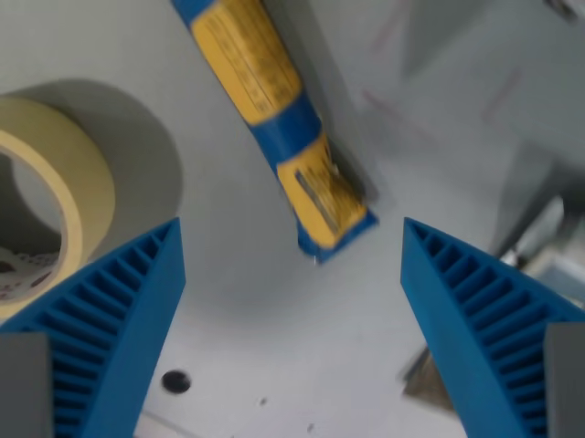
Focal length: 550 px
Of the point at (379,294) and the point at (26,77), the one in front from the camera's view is the point at (26,77).
